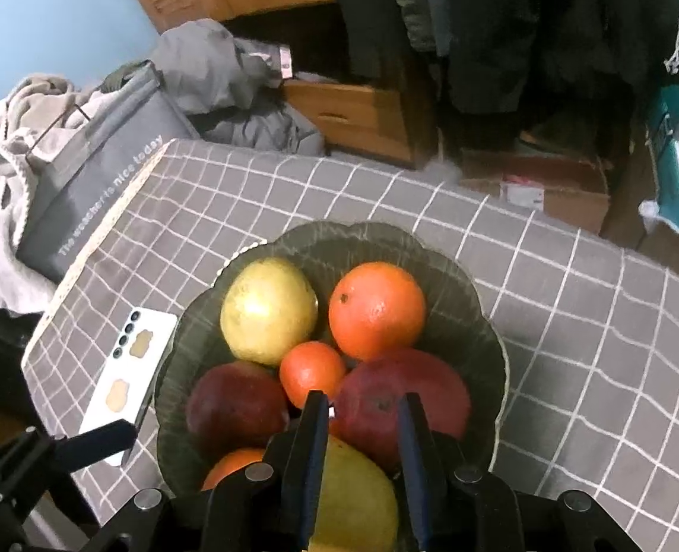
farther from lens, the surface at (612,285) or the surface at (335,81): surface at (335,81)
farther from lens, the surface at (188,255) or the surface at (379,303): surface at (188,255)
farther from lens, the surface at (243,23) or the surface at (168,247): surface at (243,23)
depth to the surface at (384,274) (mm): 223
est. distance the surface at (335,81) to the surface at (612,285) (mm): 745
